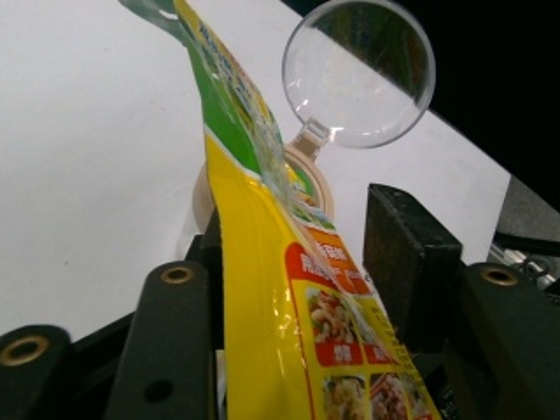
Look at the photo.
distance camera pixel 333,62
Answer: ~20.3cm.
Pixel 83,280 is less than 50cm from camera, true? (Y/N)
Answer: Y.
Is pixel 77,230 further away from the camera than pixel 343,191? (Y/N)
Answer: N.
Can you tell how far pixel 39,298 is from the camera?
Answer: ~23.0cm.
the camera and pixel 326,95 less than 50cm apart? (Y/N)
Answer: Y.
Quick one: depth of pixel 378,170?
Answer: ~38.0cm.
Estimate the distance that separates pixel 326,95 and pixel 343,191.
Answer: ~15.0cm.
